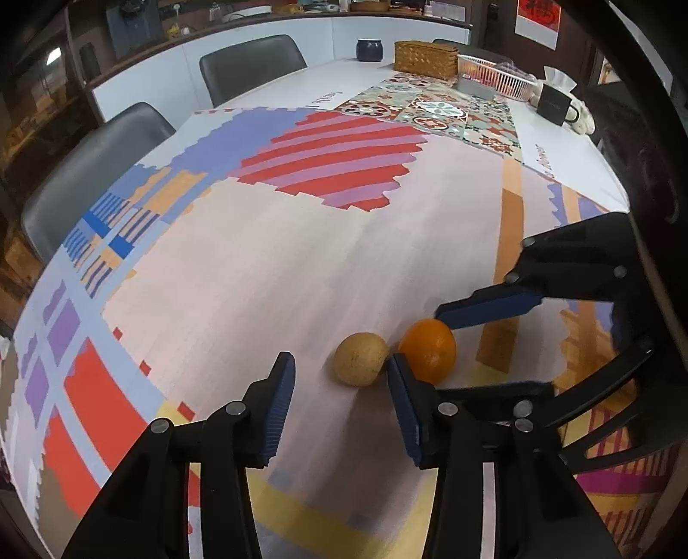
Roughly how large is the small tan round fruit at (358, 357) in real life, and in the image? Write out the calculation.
Physical size ≈ 2.9 cm
Edge pixels: (347, 386), (369, 332)
Size in pixels = √((369 - 347)² + (386 - 332)²) = 58 px
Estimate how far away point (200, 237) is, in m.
0.20
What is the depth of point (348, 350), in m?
0.12
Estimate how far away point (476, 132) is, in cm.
30.1
